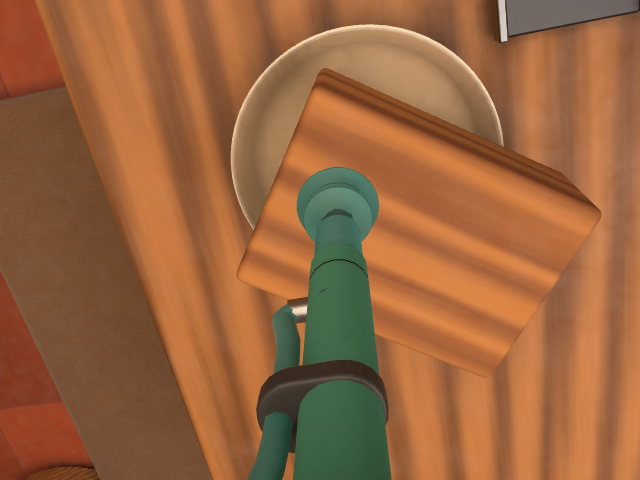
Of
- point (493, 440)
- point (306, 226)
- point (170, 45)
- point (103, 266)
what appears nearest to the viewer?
point (306, 226)

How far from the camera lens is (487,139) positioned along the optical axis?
48.6cm

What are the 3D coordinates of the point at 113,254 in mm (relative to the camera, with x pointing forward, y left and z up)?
(1552, 555, -39)

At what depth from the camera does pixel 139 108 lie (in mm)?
536

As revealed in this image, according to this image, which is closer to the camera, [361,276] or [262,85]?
[361,276]

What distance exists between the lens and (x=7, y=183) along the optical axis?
1.484m

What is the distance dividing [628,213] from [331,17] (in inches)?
13.10

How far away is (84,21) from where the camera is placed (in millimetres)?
506

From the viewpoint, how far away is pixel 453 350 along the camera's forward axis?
451mm

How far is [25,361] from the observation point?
181.2 centimetres

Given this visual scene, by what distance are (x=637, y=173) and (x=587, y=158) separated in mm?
49

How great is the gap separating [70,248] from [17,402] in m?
0.685

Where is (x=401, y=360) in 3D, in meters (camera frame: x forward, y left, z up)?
(0.635, -0.090, -0.133)

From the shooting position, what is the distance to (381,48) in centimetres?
47.8

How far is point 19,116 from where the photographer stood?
55.41 inches

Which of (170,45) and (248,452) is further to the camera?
(248,452)

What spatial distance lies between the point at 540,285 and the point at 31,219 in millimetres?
1439

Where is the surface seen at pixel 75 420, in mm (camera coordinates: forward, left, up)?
(1810, 767, -566)

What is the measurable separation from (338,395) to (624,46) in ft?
1.615

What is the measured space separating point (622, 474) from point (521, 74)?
0.494 metres

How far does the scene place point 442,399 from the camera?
654 mm

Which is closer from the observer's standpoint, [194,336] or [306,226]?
[306,226]

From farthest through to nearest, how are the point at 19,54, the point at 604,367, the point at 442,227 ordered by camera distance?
1. the point at 19,54
2. the point at 604,367
3. the point at 442,227
